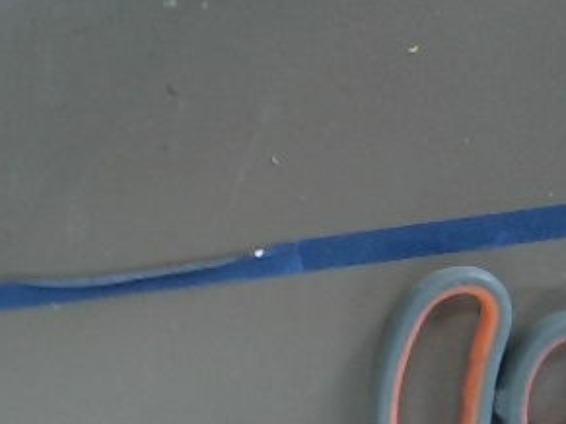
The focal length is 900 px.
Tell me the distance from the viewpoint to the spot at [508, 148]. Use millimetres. ~277 millimetres
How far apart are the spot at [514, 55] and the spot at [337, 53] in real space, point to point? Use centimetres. ~5.1 centimetres
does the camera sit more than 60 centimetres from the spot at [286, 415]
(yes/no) no
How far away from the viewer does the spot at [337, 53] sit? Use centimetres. ~27.0 centimetres
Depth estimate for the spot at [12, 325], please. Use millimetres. ~261 millimetres
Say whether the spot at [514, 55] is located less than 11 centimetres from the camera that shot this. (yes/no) no
